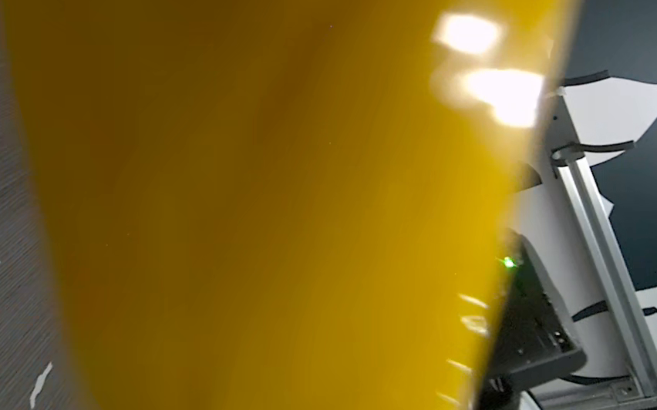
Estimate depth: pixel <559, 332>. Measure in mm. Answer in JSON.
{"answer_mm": 271}
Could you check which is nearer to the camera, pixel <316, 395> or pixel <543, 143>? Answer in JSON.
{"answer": "pixel <316, 395>"}
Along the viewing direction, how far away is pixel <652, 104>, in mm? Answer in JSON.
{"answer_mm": 611}
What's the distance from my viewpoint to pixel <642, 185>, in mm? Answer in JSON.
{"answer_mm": 650}
